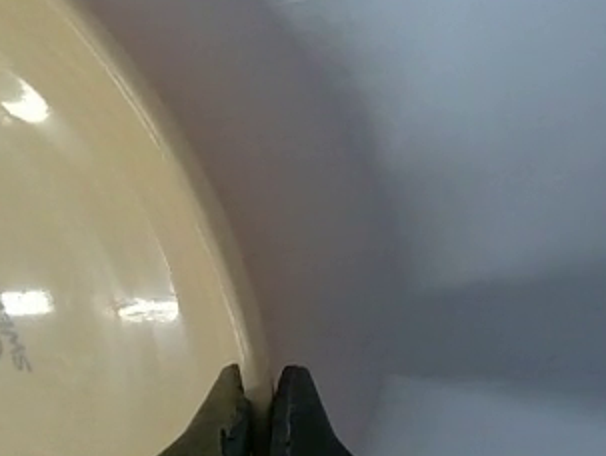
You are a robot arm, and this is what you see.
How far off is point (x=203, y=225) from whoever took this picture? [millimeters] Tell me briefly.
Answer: Relative to the camera, point (x=203, y=225) sits at a depth of 139 millimeters.
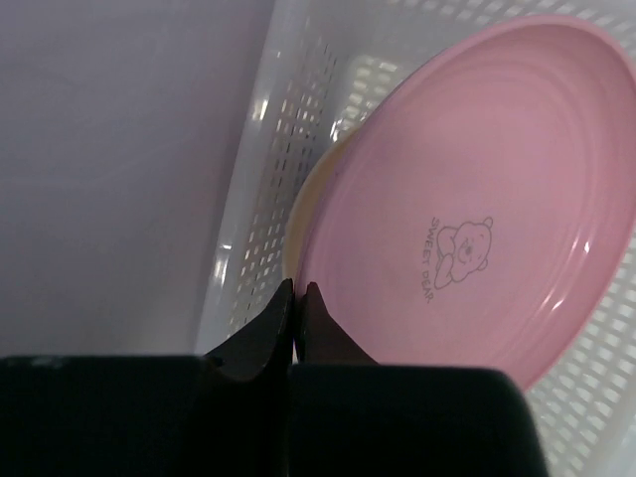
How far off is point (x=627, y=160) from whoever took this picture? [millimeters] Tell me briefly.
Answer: Relative to the camera, point (x=627, y=160) sits at a depth of 191 millimeters.
